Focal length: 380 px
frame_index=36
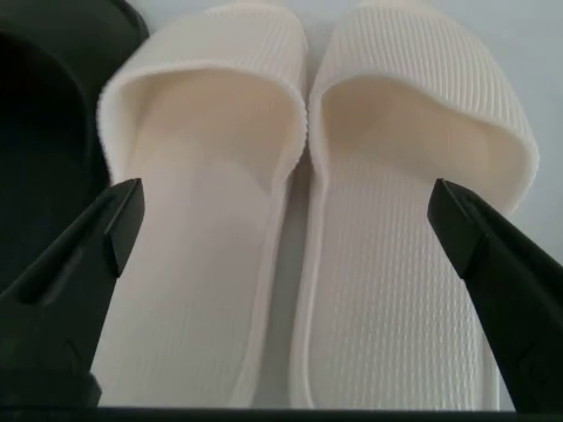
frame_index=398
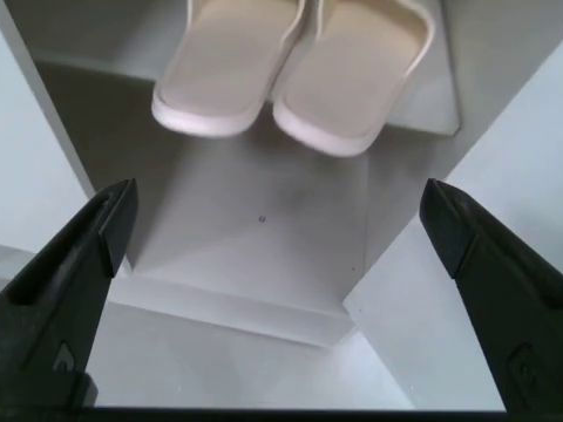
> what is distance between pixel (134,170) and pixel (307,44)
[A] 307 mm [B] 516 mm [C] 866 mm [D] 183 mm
A
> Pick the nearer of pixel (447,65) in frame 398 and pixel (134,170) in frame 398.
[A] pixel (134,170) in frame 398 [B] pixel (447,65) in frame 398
B
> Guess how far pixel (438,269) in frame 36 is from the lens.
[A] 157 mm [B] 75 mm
A
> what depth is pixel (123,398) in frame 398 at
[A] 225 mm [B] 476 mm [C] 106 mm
B
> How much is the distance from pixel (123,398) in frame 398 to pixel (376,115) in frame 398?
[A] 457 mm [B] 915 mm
A
